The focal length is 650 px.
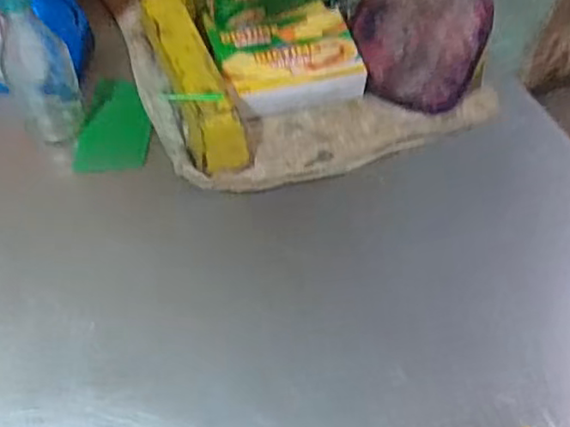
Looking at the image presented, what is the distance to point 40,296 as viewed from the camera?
0.605m

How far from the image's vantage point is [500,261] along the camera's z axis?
647mm

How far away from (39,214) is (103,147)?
98mm

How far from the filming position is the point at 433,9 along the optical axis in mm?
714

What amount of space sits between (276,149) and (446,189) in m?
0.186

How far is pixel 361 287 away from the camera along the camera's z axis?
24.66 inches

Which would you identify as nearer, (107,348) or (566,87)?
(107,348)

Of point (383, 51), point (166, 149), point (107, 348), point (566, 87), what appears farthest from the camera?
point (566, 87)

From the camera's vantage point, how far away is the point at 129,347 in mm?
574

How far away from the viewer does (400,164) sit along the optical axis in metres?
0.698

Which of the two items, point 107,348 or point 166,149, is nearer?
point 107,348

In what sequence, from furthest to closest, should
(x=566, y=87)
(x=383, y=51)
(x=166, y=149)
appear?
1. (x=566, y=87)
2. (x=383, y=51)
3. (x=166, y=149)

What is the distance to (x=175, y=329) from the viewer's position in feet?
1.912

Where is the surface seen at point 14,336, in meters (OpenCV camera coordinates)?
(-0.246, 0.112, 0.580)

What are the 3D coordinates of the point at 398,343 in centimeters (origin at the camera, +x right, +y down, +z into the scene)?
(10.5, 12.0, 59.7)

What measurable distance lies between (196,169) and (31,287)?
197 millimetres

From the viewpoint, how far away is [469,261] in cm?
64.7

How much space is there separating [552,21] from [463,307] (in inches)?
43.00

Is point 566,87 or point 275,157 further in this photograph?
point 566,87

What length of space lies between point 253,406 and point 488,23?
46.2 cm

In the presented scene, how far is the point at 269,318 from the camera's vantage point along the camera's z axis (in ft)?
1.964

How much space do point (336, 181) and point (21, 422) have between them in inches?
14.82

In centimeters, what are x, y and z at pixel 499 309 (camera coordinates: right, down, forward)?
(20.5, 9.2, 62.1)
